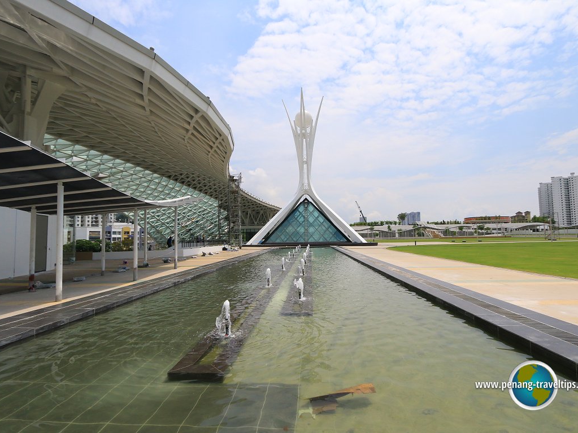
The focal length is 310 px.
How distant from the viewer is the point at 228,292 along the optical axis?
9851 millimetres

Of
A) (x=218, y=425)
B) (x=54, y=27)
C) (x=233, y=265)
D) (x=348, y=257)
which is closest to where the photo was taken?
(x=218, y=425)

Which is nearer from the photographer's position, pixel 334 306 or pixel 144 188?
pixel 334 306

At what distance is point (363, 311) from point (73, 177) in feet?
26.8

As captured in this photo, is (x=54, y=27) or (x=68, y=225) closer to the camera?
(x=54, y=27)

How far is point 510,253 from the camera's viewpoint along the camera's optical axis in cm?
2147

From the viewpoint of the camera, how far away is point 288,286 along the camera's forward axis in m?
11.0

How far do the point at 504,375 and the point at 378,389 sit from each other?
1.68 metres

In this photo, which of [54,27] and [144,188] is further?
[144,188]

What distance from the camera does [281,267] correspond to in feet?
56.6

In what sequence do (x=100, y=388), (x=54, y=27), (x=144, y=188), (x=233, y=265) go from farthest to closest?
(x=144, y=188), (x=233, y=265), (x=54, y=27), (x=100, y=388)

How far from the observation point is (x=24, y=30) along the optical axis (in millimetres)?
9205

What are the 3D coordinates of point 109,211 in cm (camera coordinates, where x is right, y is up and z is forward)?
(-774, 20, 1386)

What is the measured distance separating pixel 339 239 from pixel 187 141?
27086 mm

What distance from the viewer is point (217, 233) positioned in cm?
6567

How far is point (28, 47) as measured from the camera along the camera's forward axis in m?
9.67

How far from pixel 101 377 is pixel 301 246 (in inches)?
1379

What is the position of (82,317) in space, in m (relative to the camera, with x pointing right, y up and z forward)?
(-4.42, -2.17, 6.92)

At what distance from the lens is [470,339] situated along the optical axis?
5.10 m

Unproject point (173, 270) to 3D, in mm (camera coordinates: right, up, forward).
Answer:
(-5518, -2588, 15228)

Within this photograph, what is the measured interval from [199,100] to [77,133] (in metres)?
11.6

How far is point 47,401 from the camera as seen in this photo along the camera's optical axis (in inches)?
140

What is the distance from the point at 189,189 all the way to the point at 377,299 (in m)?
45.5
